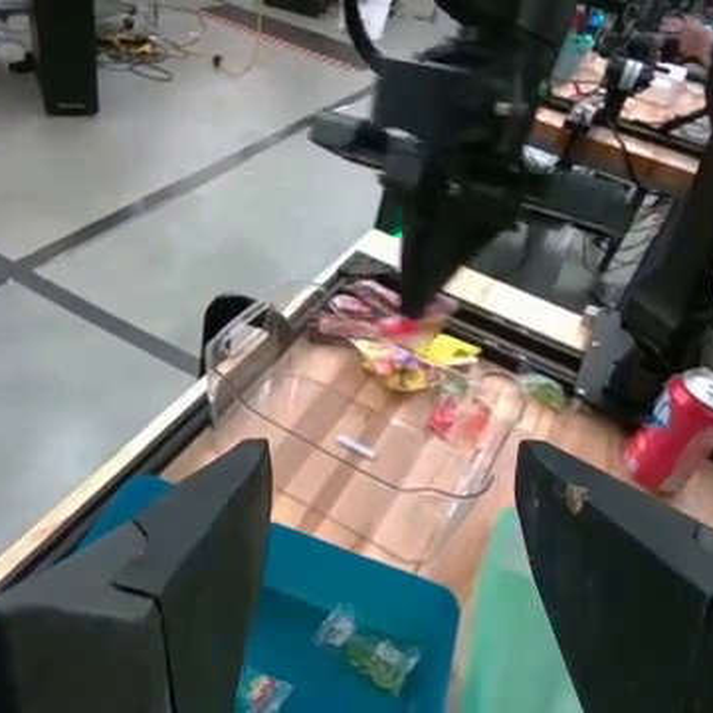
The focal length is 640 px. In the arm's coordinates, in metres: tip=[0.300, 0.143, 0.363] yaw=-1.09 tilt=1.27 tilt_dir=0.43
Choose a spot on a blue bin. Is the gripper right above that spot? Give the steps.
Blue bin: at (319, 577)
Going straight down, the gripper lands: below the image
Gap right in the image ≈ 0.028 m
Gap up in the image ≈ 0.207 m
Image right, in the arm's axes = (cos(yaw), sin(yaw)) = (cos(-1.09), sin(-1.09)) = (0.462, -0.887)
Image up, in the arm's axes = (-sin(yaw), cos(yaw)) = (0.887, 0.462)
Move = gap right · image right + gap up · image up = 0.028 · (0.462, -0.887) + 0.207 · (0.887, 0.462) = (0.197, 0.071) m
Target = tip + move = (0.300, 0.143) + (0.197, 0.071) = (0.497, 0.214) m
Distance to move = √(0.197² + 0.071²) = 0.209 m
Lined up (within 0.02 m)? 0.209 ≥ 0.02, so no
